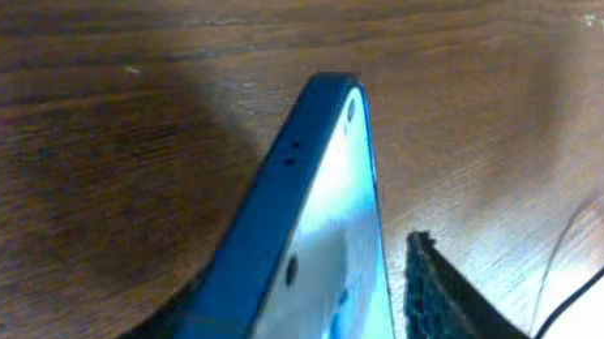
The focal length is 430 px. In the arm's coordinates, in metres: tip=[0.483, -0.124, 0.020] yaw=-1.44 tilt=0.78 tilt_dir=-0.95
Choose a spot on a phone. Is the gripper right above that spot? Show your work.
Phone: pixel (313, 227)
Going straight down, the gripper lands at: (336, 260)
Offset right in the picture ≈ -0.019 m
Offset up in the picture ≈ 0.018 m
Picture right, in the arm's axes = (cos(yaw), sin(yaw)) = (cos(-1.44), sin(-1.44)) = (0.130, -0.991)
Picture up, in the arm's axes = (-sin(yaw), cos(yaw)) = (0.991, 0.130)
Move = offset right * picture right + offset up * picture up = -0.019 * (0.130, -0.991) + 0.018 * (0.991, 0.130) = (0.015, 0.021) m
Target = tip + move = (0.483, -0.124) + (0.015, 0.021) = (0.498, -0.103) m
Distance to move = sqrt(0.015^2 + 0.021^2) = 0.026 m
Lined up (within 0.02 m)? 0.026 >= 0.02, so no
